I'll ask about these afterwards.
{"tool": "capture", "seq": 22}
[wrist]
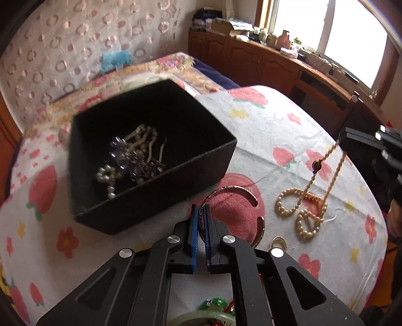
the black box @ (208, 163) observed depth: 4.4 inches
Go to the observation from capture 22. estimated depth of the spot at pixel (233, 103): 9.4 inches
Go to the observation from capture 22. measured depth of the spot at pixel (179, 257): 2.7 inches
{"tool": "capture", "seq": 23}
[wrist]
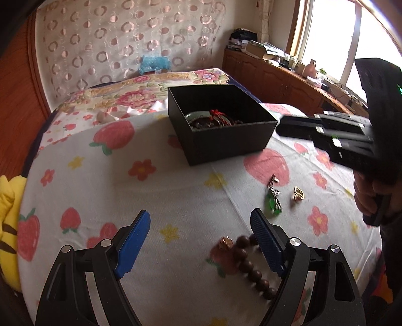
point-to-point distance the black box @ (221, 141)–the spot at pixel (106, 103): 38.5 inches
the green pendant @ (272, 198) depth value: 6.9 inches
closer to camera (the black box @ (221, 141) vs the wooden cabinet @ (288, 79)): The black box
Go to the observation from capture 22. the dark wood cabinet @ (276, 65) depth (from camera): 36.0 inches
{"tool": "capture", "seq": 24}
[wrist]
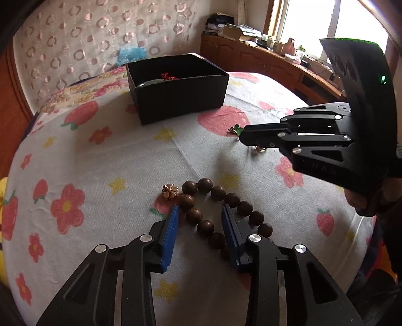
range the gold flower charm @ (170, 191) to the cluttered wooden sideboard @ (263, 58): 60.9 inches
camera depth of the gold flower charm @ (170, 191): 5.3 inches
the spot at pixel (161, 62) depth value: 8.8 inches
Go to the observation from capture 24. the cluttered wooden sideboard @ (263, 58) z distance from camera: 41.9 inches
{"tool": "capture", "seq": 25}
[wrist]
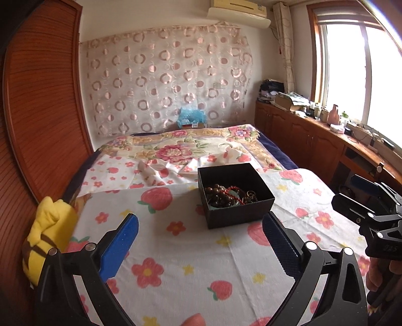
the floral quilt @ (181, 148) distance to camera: 46.5 inches
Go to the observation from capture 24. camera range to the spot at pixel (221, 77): 7.0 inches
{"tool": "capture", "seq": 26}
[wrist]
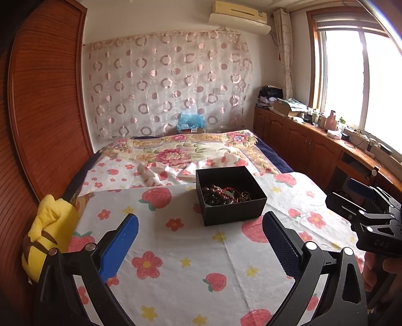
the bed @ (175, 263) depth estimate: 8.9 inches
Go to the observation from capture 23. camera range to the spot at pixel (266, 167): 8.2 inches
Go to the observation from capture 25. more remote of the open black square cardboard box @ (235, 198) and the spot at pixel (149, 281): The open black square cardboard box @ (235, 198)
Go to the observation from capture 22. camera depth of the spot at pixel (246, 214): 5.5 inches
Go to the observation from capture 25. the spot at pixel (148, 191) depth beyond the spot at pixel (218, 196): 2.8 inches
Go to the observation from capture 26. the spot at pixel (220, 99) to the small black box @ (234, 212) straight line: 79.0 inches
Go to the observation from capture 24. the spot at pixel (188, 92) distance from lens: 6.9 inches
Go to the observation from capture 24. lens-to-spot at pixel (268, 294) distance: 1.5 inches
